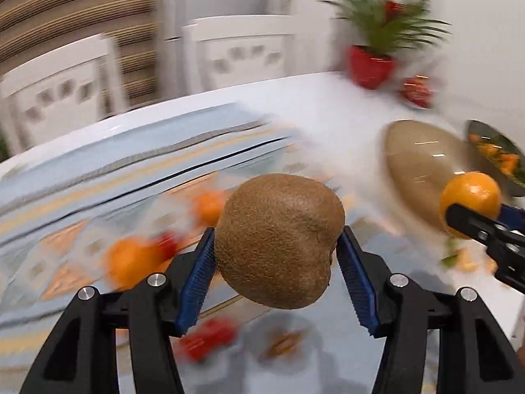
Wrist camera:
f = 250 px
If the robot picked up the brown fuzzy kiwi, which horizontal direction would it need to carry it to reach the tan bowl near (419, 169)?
right
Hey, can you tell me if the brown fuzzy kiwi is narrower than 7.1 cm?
yes
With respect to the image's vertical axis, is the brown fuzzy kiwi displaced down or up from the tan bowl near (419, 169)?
down
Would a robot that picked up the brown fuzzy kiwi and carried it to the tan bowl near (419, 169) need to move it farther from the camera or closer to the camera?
farther
